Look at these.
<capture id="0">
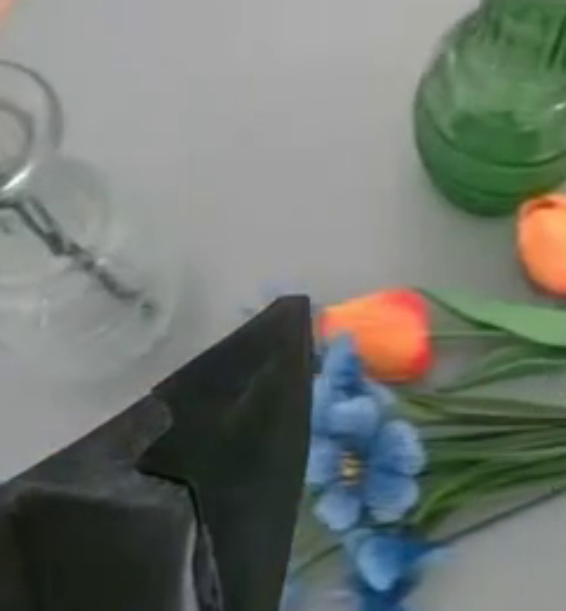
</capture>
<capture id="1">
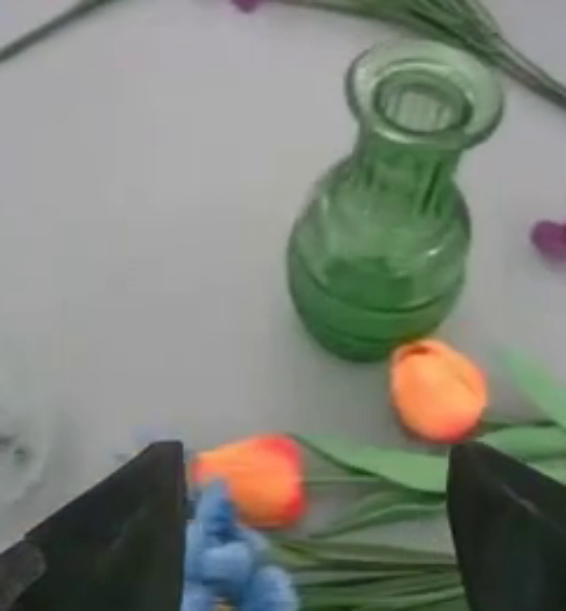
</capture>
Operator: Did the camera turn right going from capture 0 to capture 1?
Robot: yes
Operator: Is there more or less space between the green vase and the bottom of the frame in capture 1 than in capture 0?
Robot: less
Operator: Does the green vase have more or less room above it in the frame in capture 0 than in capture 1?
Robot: less
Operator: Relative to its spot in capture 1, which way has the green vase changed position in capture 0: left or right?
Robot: right
